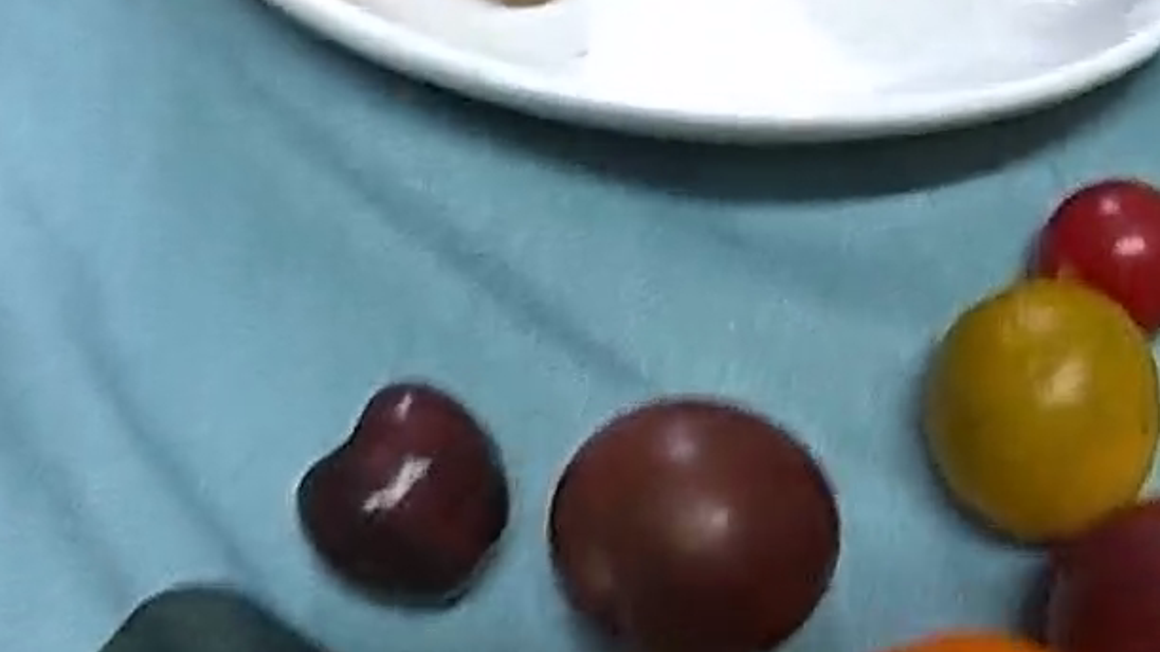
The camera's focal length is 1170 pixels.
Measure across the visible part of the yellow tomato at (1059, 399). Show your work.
Actual span ≈ 4.0 cm
Endpoints: (931, 468), (1154, 349)
Span in pixels = √((1154 - 931)² + (468 - 349)²) = 253 px
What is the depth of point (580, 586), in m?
0.16
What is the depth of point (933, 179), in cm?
21.4
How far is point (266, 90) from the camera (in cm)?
20.2
